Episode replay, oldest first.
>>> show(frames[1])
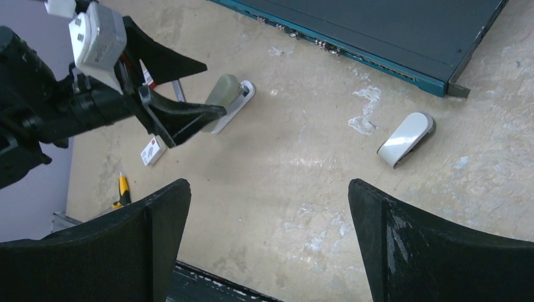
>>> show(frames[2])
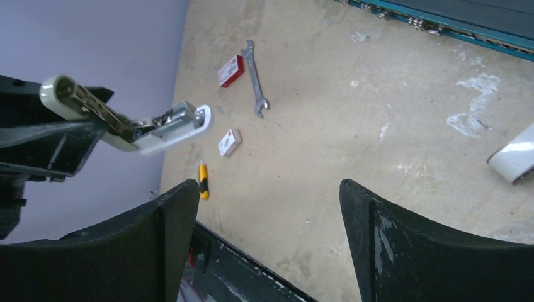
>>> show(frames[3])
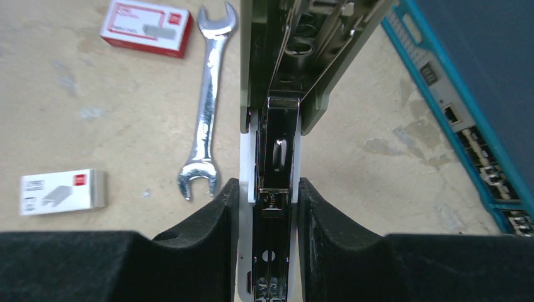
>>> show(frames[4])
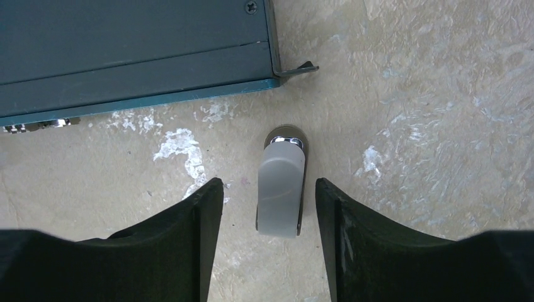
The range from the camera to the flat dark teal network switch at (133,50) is 12.5 cm.
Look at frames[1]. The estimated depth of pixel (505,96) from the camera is 26.4 cm.
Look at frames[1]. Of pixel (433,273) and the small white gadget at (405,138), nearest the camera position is pixel (433,273).
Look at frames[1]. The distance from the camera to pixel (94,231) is 7.6 cm.
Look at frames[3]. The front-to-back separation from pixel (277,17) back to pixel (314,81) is 2.5 cm.
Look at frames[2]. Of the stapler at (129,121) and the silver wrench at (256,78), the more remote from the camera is the silver wrench.
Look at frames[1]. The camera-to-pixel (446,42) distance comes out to 25.6 cm.
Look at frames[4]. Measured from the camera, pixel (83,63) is 12.9 cm away.
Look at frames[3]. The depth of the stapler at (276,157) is 11.0 cm.
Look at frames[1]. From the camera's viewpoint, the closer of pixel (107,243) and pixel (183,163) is pixel (107,243).
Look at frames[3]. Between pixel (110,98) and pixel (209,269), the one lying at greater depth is pixel (110,98).
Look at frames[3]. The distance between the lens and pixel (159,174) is 22.2 cm.
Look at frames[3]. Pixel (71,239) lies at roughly 3.4 cm from the camera.
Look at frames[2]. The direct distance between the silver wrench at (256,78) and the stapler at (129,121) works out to 28.4 cm.
